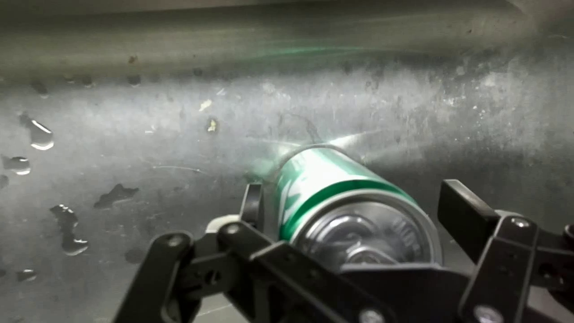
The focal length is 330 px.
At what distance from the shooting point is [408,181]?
8.31 inches

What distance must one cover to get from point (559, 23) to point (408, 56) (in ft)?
0.311

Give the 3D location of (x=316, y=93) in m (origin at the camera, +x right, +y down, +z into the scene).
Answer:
(0.017, -0.042, 0.199)

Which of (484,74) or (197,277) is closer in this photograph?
(197,277)

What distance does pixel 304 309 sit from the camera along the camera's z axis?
0.079 m

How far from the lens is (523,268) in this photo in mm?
88

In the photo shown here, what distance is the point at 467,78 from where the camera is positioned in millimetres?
203

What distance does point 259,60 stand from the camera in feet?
0.637

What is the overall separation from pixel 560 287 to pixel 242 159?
157 mm

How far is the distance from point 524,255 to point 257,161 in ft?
0.466

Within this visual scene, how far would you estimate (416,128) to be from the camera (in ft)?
0.676

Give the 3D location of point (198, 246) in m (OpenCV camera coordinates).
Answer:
(-0.031, 0.029, 0.114)

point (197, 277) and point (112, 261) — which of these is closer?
point (197, 277)

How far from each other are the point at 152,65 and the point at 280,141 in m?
0.086

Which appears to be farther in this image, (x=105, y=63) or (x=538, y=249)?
(x=105, y=63)

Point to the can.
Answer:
(323, 175)

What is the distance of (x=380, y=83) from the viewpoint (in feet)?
0.657

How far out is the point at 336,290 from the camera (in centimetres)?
7.8
